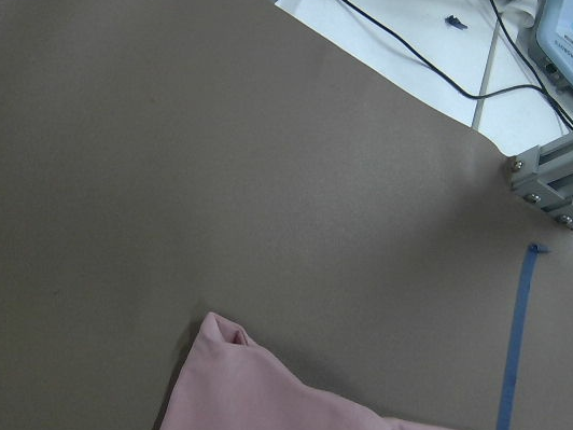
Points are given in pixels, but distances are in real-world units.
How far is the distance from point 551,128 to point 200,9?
46.9cm

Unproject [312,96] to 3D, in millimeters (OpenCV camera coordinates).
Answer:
(17, -78, 330)

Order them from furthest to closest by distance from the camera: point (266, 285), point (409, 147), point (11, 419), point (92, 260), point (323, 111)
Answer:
point (409, 147)
point (323, 111)
point (266, 285)
point (92, 260)
point (11, 419)

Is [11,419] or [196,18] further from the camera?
[196,18]

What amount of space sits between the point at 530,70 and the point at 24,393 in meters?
0.633

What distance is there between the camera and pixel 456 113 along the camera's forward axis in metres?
0.544

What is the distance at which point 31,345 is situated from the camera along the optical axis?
0.715 feet

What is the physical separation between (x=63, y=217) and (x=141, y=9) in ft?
0.449

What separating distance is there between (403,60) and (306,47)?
22.7 cm

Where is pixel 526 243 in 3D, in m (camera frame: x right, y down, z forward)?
(0.174, 0.020, 0.372)

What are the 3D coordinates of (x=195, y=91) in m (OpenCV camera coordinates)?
(-0.054, -0.073, 0.294)

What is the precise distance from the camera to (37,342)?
0.219 m

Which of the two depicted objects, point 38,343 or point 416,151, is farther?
point 416,151

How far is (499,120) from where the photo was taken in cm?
56.8

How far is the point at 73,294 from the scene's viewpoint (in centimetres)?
23.2

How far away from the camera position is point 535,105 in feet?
1.987

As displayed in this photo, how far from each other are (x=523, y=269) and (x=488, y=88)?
28.7 centimetres

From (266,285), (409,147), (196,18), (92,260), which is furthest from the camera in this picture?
(409,147)

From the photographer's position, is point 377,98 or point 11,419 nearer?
point 11,419

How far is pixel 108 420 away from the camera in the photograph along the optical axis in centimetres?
22.2

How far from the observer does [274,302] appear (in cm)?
27.4

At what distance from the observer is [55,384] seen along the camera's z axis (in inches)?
8.56

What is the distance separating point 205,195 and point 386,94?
0.160 meters
